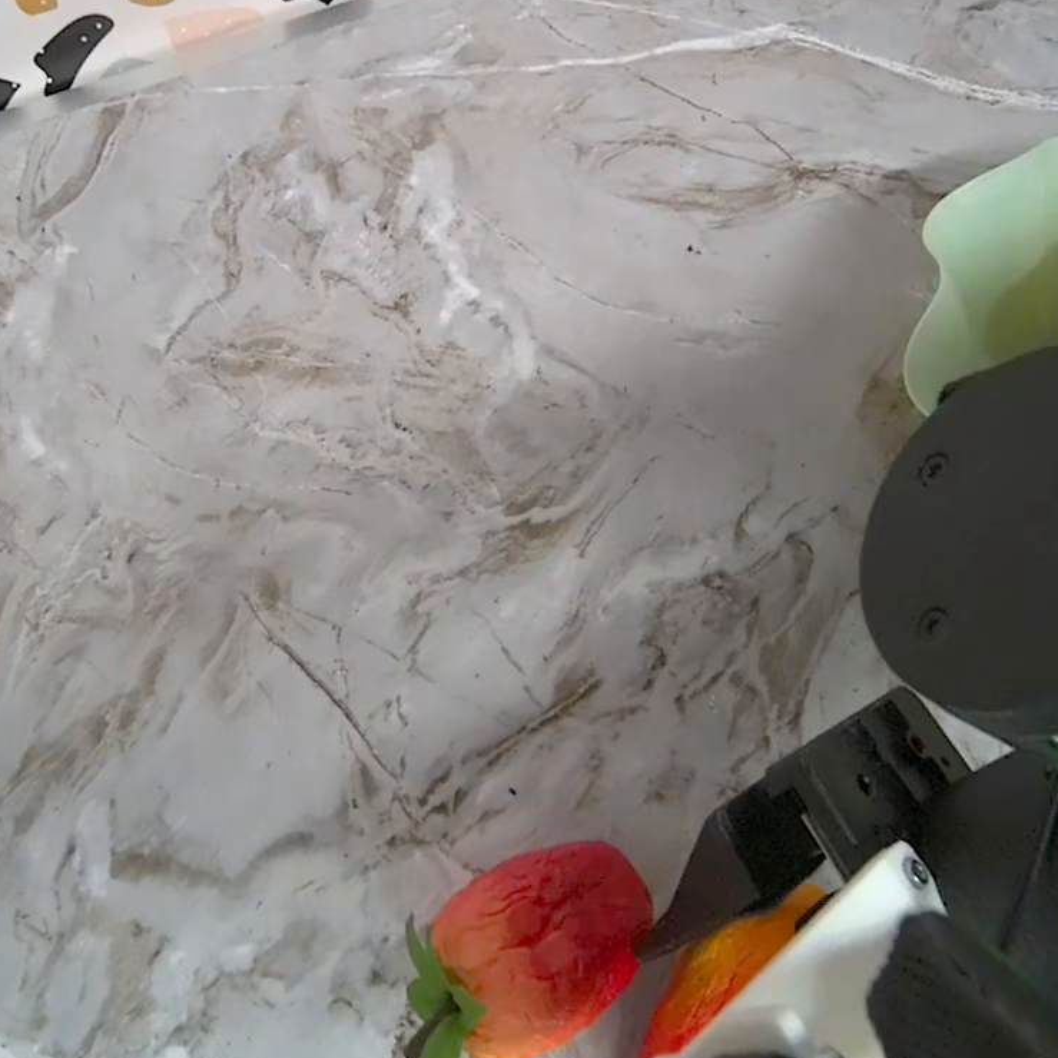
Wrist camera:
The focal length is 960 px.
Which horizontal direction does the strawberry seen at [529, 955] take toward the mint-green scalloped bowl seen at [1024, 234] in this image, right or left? Right.
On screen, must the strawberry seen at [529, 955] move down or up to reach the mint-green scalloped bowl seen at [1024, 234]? Up.
